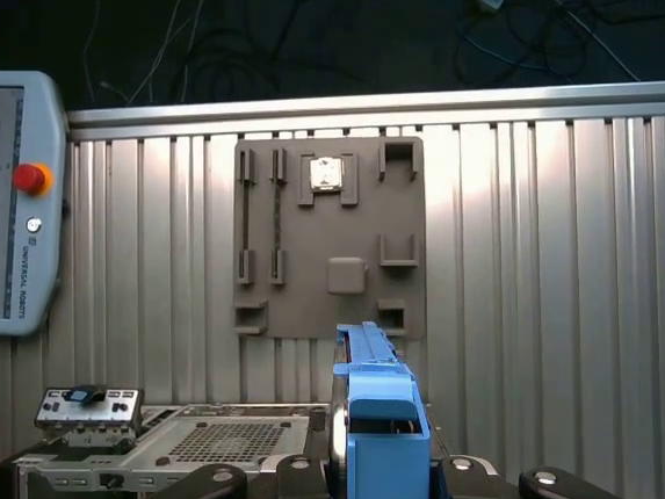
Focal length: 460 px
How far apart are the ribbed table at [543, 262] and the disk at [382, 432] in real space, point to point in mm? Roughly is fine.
Approximately 421 millimetres.
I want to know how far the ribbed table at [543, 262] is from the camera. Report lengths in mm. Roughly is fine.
Approximately 483 millimetres.
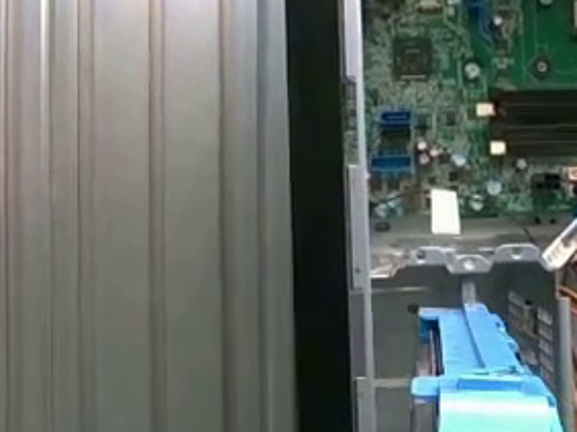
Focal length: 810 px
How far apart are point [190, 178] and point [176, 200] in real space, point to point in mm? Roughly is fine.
Approximately 15 millimetres.
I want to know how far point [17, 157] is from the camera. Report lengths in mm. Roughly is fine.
Approximately 481 millimetres.
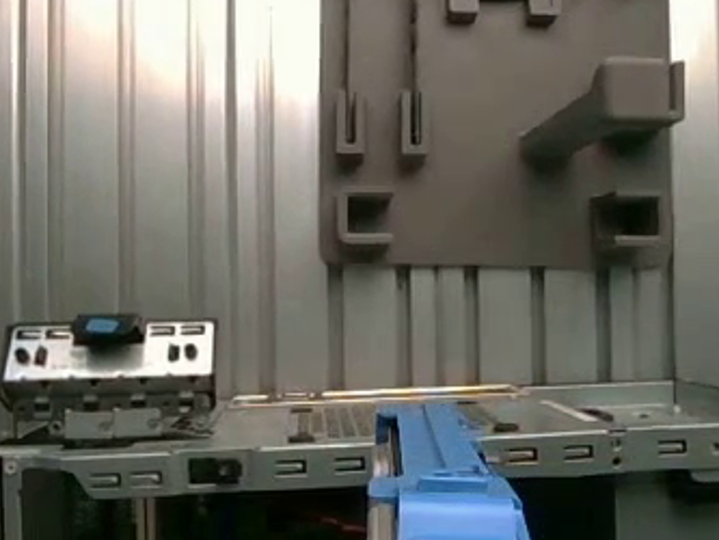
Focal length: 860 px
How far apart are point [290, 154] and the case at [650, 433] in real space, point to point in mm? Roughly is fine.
Approximately 262 millimetres.
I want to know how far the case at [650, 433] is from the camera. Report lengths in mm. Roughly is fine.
Approximately 329 millimetres.
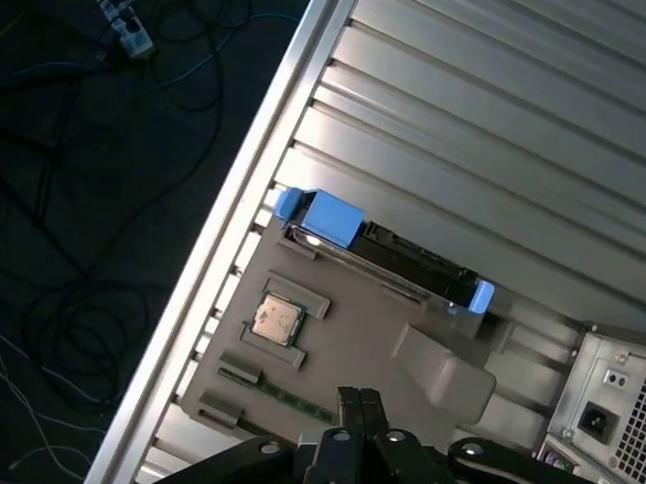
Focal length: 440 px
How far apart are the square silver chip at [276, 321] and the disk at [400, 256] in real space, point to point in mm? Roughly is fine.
Approximately 163 millimetres.
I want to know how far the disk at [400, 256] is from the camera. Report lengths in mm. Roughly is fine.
Approximately 220 millimetres.
